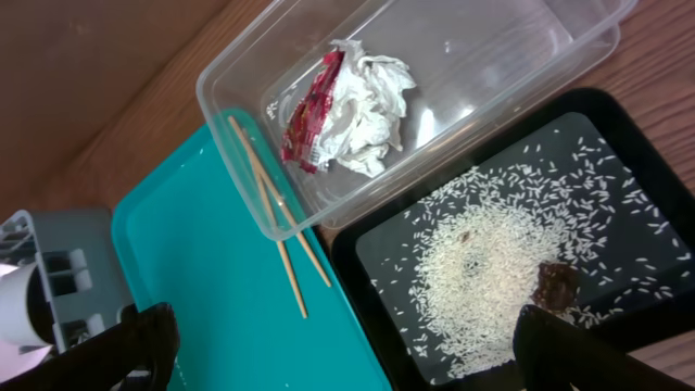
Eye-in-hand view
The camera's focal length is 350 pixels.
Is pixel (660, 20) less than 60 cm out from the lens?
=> yes
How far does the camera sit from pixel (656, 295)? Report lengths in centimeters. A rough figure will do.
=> Maybe 27 cm.
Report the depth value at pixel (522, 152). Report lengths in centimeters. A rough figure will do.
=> Maybe 32 cm.
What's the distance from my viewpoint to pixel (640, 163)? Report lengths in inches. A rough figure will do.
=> I'd say 11 in.
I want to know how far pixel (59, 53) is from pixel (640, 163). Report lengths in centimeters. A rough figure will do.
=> Approximately 61 cm.
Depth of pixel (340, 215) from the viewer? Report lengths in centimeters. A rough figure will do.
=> It's roughly 38 cm from the lens.
